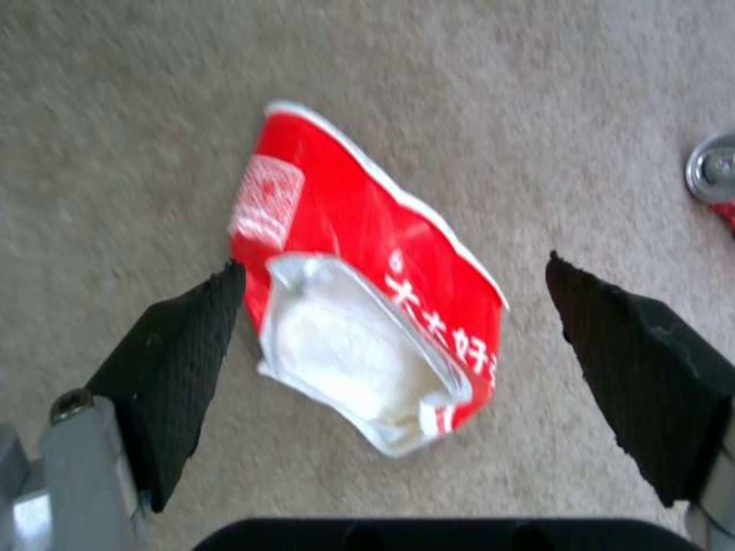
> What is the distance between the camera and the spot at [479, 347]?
Close to 20.5 centimetres.
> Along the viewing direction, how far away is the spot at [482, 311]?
Approximately 21.2 centimetres.
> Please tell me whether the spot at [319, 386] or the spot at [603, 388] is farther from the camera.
The spot at [319, 386] is more distant.
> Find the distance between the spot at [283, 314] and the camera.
Around 16.3 centimetres.
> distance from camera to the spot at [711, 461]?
Its depth is about 7.1 centimetres.
